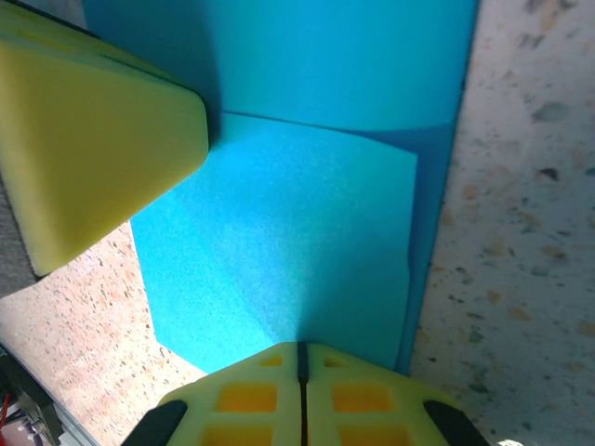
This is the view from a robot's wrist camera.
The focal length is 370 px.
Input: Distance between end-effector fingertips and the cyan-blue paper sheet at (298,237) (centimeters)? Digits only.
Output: 3.6
